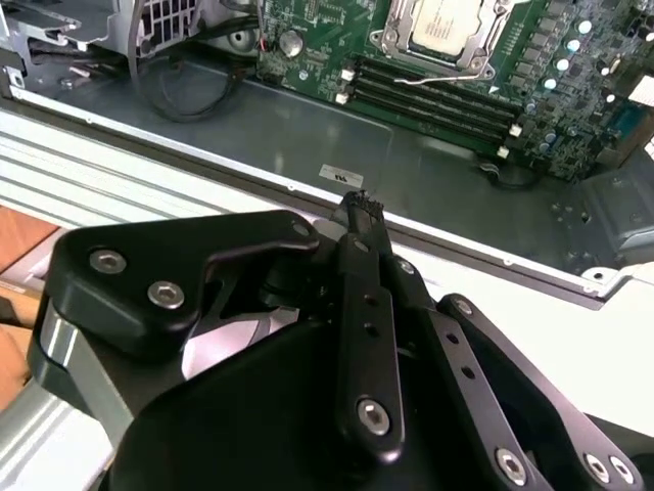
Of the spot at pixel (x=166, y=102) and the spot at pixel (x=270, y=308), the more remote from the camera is the spot at pixel (x=166, y=102).
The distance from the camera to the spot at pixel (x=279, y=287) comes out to 11.0 centimetres.
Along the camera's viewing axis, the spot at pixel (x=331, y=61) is 34.2 centimetres out.
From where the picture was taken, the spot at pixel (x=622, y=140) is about 30.9 centimetres away.
